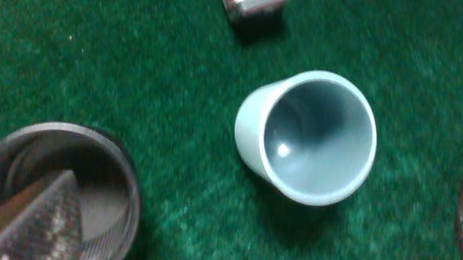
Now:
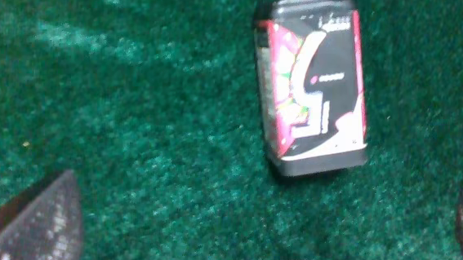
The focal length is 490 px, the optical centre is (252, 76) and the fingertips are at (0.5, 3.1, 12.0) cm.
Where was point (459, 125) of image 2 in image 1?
out of view
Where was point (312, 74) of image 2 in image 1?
out of view
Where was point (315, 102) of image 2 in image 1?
out of view
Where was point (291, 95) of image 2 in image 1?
out of view
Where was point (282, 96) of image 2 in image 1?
out of view
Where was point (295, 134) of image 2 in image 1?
out of view
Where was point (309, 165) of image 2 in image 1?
[252, 3]
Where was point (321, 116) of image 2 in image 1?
out of view
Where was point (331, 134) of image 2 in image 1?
out of view
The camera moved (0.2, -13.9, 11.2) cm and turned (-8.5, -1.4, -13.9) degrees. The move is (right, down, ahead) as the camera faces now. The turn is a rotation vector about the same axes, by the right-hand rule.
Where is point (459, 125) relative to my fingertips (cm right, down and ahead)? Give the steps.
Match in image 1: out of view, so can't triangulate
Depth by eye: about 28.2 cm
Right of the camera = (x - centre x) * depth / focal length = (459 - 252) * 28.2 / 490 = 11.9 cm
Down from the camera = (y - centre y) * depth / focal length = (125 - 76) * 28.2 / 490 = 2.8 cm
From the fingertips = (right, down, depth) - fingertips = (11.9, 2.8, 28.2) - (0.5, 3.1, 12.0) = (11.4, -0.3, 16.2) cm
Between the fingers? no
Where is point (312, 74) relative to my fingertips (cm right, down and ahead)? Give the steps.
Match in image 1: out of view, so can't triangulate
Depth by eye: about 21.5 cm
Right of the camera = (x - centre x) * depth / focal length = (312 - 252) * 21.5 / 490 = 2.6 cm
Down from the camera = (y - centre y) * depth / focal length = (74 - 76) * 21.5 / 490 = -0.1 cm
From the fingertips = (right, down, depth) - fingertips = (2.6, -0.1, 21.5) - (0.5, 3.1, 12.0) = (2.1, -3.2, 9.5) cm
Between the fingers? no
